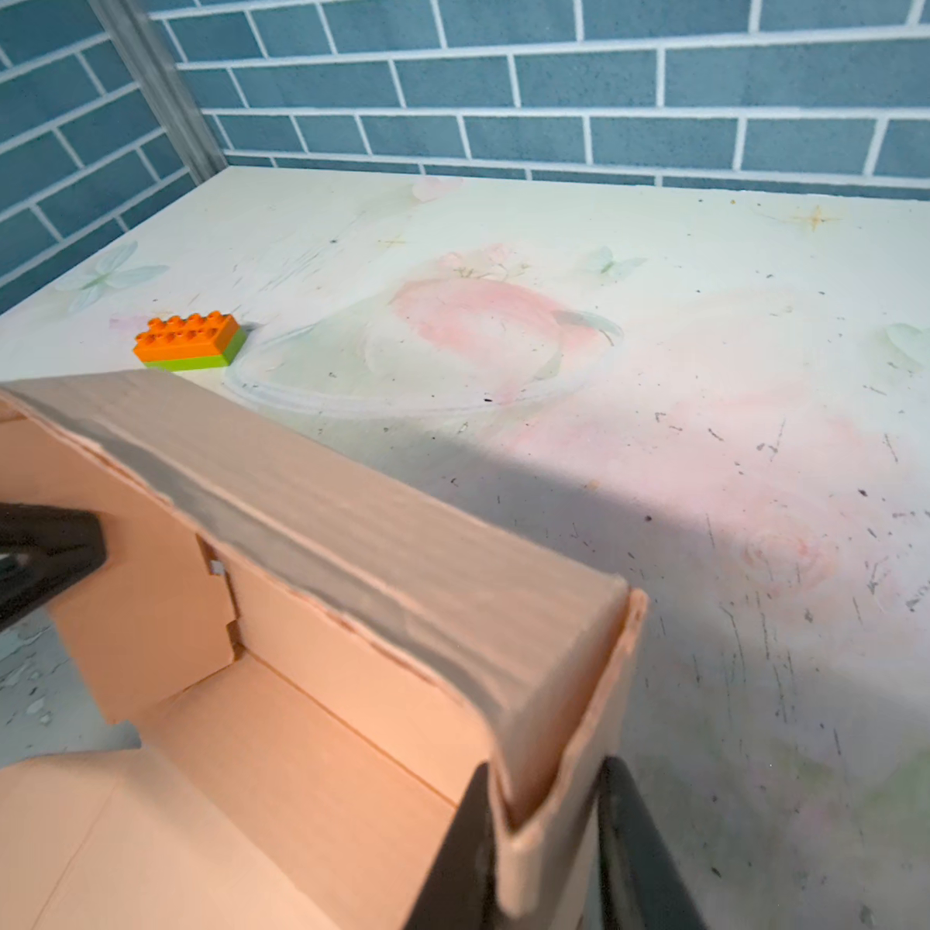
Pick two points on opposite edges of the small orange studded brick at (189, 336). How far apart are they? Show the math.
True size ≈ 7.0 cm
Opposite edges: (135, 342), (236, 332)
Size in pixels = √((236 - 135)² + (342 - 332)²) = 101 px
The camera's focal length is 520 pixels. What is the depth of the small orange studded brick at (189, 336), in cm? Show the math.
Distance = focal length · true size / size in pixels = 520 · 7.0 / 101 = 36.0 cm
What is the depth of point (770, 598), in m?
0.214
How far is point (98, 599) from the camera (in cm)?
15.3
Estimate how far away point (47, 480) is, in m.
0.134
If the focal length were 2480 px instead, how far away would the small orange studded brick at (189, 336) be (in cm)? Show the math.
Distance = focal length · true size / size in pixels = 2480 · 7.0 / 101 = 171.9 cm
